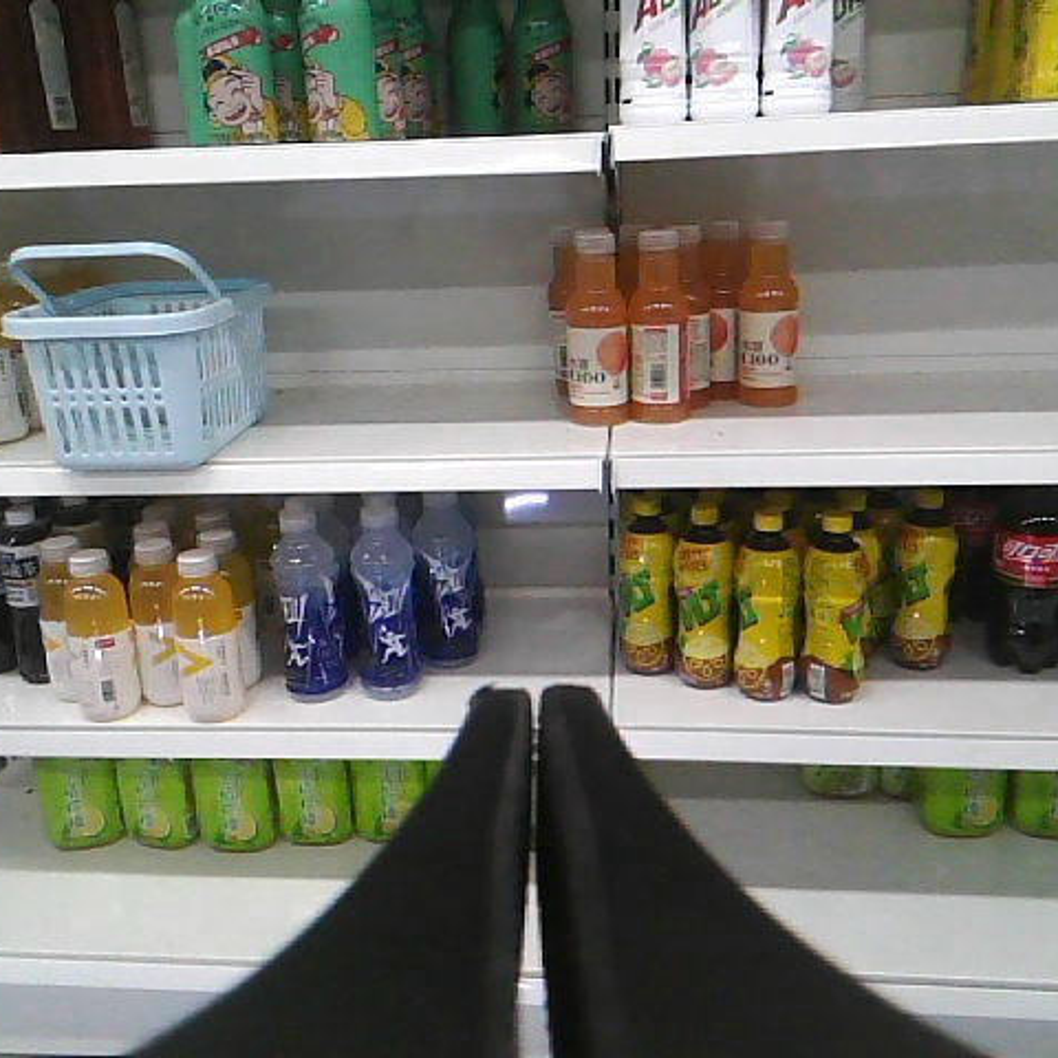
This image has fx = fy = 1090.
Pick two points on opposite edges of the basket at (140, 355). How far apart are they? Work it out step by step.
True span: about 24.8 cm
Edge pixels: (25, 355), (263, 355)
Span in the image = 263 - 25 = 238 px
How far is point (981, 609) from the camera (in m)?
1.279
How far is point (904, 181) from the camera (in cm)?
125.7
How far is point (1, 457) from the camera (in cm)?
112.0
